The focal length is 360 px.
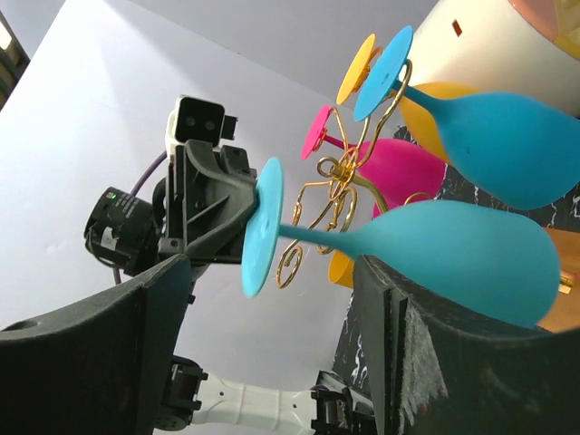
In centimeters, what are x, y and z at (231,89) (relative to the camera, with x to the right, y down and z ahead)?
(-16.1, -35.8, 96.7)

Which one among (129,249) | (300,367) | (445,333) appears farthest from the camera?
(300,367)

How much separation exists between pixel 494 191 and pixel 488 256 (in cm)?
13.1

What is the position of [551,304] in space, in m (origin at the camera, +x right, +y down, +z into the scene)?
(0.143, 0.046, 0.193)

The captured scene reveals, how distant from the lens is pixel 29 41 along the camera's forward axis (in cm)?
113.1

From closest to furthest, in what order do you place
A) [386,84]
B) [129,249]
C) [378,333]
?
[378,333] → [386,84] → [129,249]

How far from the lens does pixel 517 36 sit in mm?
363

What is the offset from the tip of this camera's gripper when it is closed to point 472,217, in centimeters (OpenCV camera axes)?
(11.2, -1.9, 5.2)

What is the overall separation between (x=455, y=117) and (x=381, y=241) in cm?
14.2

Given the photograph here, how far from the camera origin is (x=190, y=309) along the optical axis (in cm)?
85.5

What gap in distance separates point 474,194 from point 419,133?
1.064 feet

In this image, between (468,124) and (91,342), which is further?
(468,124)

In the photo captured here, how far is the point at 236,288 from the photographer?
0.90 m

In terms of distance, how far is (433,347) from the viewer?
73 millimetres

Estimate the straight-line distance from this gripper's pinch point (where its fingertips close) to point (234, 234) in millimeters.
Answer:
92

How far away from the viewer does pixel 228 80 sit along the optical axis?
3.177 ft

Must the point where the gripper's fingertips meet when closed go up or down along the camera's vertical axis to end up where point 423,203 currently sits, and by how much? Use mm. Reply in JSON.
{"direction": "up", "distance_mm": 27}

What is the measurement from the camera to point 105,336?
7.7 centimetres

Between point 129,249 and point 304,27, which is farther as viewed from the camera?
point 304,27

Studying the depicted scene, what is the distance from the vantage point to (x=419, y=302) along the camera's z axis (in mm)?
92

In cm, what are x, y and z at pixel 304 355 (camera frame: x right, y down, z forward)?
(3.4, 34.8, 92.0)

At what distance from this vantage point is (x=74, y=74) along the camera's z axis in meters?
0.86

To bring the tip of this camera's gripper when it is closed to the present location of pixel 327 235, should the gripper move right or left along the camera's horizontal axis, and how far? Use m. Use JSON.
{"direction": "right", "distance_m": 0.028}

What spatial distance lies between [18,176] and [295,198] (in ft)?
2.14

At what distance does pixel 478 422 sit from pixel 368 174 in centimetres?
40.2

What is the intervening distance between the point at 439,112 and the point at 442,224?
0.12 metres
